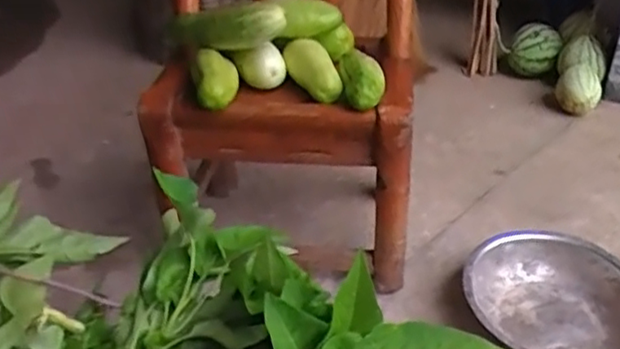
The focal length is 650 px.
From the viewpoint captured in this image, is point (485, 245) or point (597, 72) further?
point (597, 72)

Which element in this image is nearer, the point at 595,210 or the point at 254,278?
the point at 254,278

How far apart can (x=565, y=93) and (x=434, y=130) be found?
0.329 metres

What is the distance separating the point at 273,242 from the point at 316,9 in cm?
50.3

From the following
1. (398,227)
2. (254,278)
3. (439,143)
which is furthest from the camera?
(439,143)

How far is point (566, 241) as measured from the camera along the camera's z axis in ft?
3.442

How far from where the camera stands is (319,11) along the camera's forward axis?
41.42 inches

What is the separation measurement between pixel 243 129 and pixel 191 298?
0.276 metres

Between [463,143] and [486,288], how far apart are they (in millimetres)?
527

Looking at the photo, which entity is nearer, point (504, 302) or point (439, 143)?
point (504, 302)

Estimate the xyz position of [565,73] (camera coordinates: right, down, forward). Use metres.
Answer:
(0.630, -0.249, 1.599)

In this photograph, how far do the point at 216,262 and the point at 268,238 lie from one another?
6.7 cm

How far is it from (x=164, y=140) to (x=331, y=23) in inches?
13.17

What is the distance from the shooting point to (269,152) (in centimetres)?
90.3

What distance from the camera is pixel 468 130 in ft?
5.074

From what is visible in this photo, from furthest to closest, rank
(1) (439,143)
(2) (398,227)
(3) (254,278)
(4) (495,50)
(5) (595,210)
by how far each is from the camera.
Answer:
(4) (495,50), (1) (439,143), (5) (595,210), (2) (398,227), (3) (254,278)

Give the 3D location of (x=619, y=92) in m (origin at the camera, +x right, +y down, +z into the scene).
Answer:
(0.790, -0.209, 1.652)

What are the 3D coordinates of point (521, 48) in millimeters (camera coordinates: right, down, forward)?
(577, -343, 1762)

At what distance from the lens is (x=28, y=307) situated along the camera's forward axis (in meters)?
0.643

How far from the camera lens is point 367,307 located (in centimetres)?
58.7

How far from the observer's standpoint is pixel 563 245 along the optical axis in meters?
1.059

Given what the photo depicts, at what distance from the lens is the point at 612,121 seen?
1581 mm

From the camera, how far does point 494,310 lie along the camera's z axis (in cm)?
100.8
